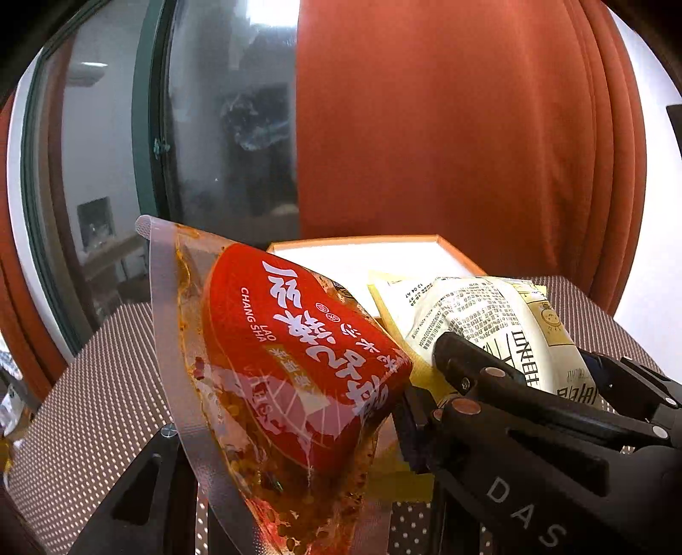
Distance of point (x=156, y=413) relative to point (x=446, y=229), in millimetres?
542 millimetres.

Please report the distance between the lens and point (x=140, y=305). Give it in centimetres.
46.9 centimetres.

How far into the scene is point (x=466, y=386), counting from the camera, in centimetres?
9.2 centimetres.

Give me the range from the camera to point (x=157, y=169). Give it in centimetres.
46.5 centimetres.

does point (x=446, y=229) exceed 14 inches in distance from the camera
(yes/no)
Yes.

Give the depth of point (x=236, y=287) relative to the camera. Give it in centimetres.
7.5 centimetres.

